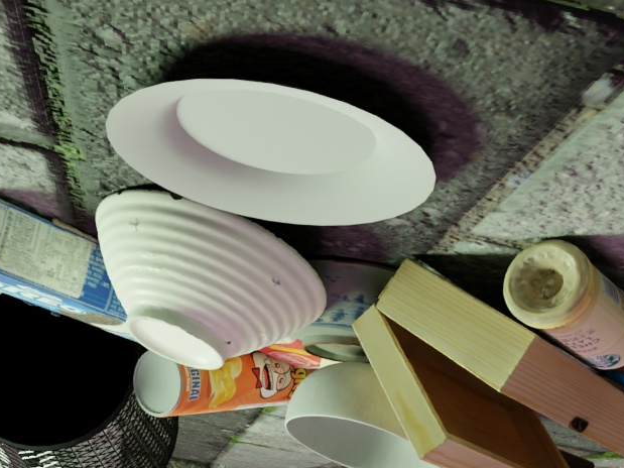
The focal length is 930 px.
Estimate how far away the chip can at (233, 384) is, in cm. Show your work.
Edge pixels: (133, 370), (313, 370)
Actual size across the view ~ 17.6 cm
Size in the image = 313 - 133 = 180 px
Depth = focal length * actual size / size in the image = 930 * 17.6 / 180 = 90.9 cm
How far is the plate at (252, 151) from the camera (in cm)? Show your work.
Edge pixels: (106, 124), (437, 180)
Actual size across the view ~ 17.7 cm
Size in the image = sqrt((437 - 106)**2 + (180 - 124)**2) = 336 px
Depth = focal length * actual size / size in the image = 930 * 17.7 / 336 = 49.0 cm
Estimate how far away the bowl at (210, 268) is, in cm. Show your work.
Edge pixels: (95, 230), (325, 307)
Actual size across the view ~ 17.1 cm
Size in the image = sqrt((325 - 95)**2 + (307 - 230)**2) = 243 px
Depth = focal length * actual size / size in the image = 930 * 17.1 / 243 = 65.4 cm
